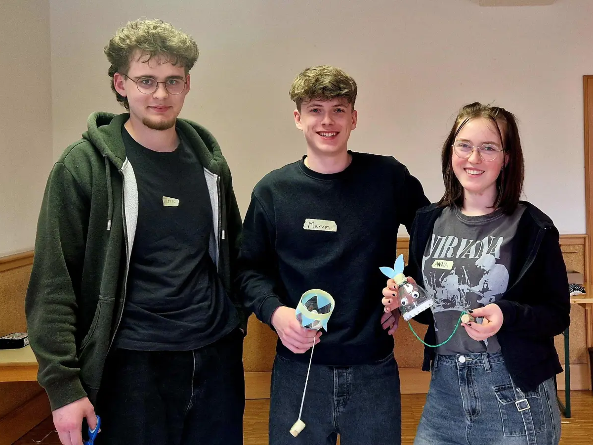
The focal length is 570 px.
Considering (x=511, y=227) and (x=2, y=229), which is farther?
(x=2, y=229)

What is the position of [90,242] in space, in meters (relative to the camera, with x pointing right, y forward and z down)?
(-0.60, 1.66, 0.06)

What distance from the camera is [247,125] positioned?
13.6 feet

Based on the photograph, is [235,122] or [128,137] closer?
[128,137]

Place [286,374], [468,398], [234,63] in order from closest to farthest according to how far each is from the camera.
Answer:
[468,398] < [286,374] < [234,63]

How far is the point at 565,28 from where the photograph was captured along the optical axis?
4.04 meters

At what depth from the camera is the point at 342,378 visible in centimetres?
176

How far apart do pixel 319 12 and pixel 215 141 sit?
2.48 meters

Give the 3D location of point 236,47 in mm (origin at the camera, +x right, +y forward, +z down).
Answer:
(-431, 4116, -1267)

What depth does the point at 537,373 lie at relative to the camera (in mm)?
1496

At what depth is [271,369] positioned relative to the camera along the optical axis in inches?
165

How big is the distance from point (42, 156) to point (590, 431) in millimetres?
3999

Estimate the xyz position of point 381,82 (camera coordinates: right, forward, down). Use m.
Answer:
(0.62, 4.12, -1.02)

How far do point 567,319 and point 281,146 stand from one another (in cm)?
284

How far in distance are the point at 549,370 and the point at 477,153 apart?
0.63 meters

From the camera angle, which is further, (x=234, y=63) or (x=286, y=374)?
(x=234, y=63)

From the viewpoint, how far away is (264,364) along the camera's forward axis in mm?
4181

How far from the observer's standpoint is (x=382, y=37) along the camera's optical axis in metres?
4.10

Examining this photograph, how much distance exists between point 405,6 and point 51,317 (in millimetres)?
3421

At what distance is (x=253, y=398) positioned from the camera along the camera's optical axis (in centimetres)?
414

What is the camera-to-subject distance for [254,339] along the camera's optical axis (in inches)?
164

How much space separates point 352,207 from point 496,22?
292 cm

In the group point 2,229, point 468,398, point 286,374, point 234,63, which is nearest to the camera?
point 468,398
